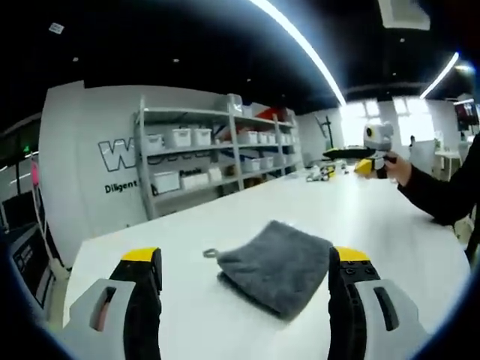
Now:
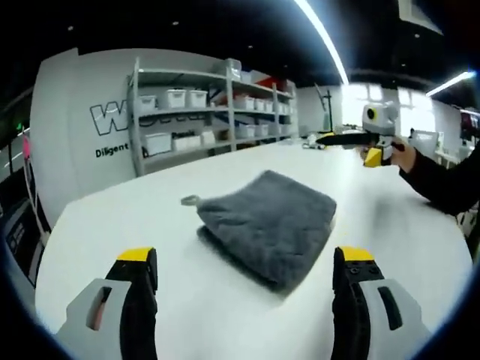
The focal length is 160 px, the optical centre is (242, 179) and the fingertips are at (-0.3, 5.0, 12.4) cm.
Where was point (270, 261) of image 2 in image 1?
[276, 298]
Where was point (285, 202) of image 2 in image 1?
[287, 249]
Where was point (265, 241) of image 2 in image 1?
[272, 284]
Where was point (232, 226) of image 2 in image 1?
[246, 274]
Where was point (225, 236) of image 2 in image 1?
[240, 281]
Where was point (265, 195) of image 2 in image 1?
[271, 244]
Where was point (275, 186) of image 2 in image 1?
[279, 235]
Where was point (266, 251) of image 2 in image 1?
[272, 291]
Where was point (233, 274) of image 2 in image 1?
[248, 308]
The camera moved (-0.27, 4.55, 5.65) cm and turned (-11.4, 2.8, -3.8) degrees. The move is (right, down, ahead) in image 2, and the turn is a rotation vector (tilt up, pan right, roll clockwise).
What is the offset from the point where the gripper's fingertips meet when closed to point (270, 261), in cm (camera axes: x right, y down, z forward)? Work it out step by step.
Match in image 1: (276, 298)
Lens distortion: too large to triangulate
Estimated depth ≈ 15.2 cm
Right of the camera ≈ 2.9 cm
Down from the camera ≈ 8.7 cm
From the fingertips = (right, down, depth) − fingertips = (2.9, 8.7, 15.2) − (-0.3, 5.0, 12.4) = (3.2, 3.7, 2.8) cm
Is that point where the fingertips would close? no
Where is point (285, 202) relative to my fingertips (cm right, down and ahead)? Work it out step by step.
Match in image 1: (287, 249)
Lens distortion: too large to triangulate
Estimated depth ≈ 24.0 cm
Right of the camera ≈ 6.6 cm
Down from the camera ≈ 3.5 cm
From the fingertips = (right, down, depth) − fingertips = (6.6, 3.5, 24.0) − (-0.3, 5.0, 12.4) = (6.9, -1.5, 11.6) cm
Is that point where the fingertips would close? no
